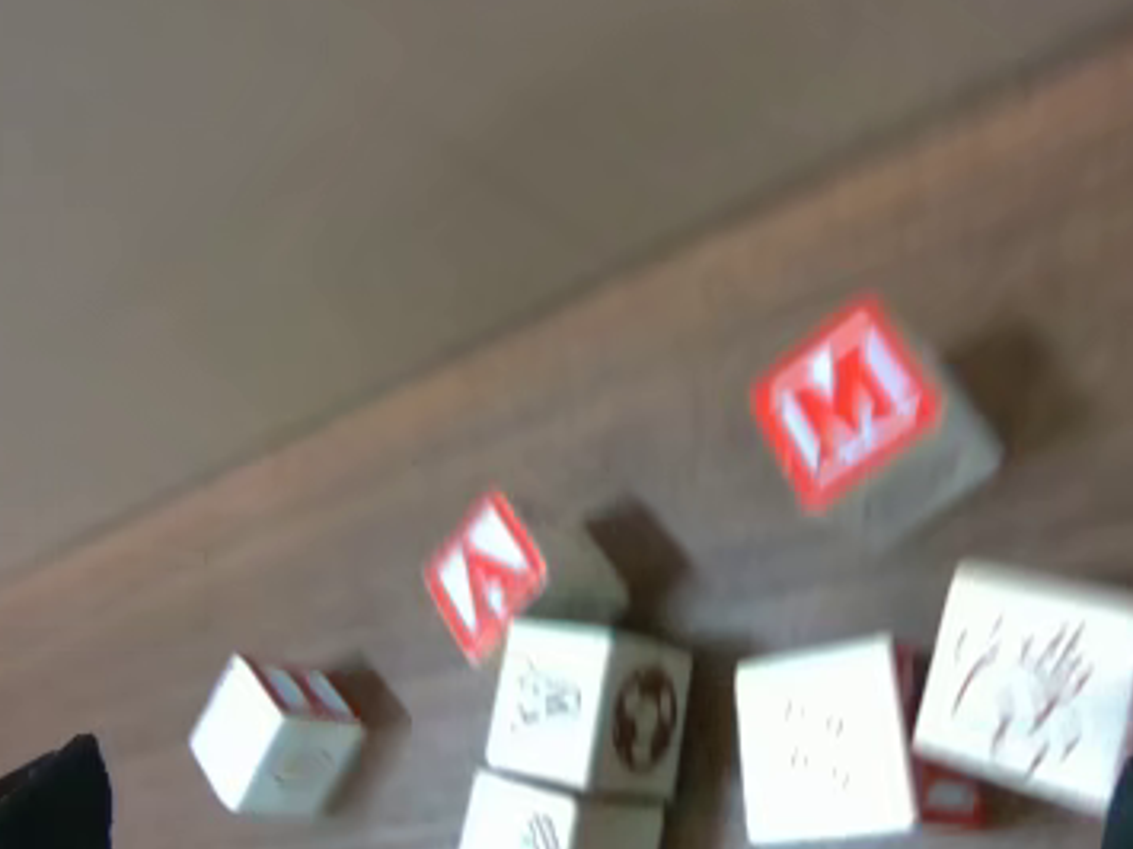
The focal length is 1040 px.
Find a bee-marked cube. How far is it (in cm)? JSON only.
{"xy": [1067, 655], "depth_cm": 15.3}
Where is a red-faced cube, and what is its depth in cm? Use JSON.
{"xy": [876, 429], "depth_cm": 18.5}
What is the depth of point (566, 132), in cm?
23.5
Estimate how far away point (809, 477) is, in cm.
19.0
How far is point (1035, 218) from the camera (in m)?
0.212
